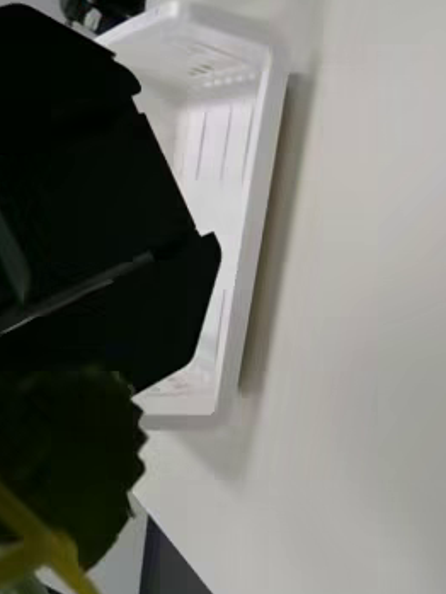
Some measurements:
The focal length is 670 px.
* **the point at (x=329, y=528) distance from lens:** 514 millimeters
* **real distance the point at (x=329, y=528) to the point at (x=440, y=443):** 140 millimeters
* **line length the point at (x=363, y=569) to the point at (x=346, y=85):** 373 millimeters
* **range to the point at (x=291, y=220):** 600 millimeters
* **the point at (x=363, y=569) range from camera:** 475 millimeters
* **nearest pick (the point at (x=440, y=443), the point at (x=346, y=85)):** The point at (x=440, y=443)
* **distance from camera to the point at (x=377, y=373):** 482 millimeters
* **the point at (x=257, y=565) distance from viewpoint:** 603 millimeters
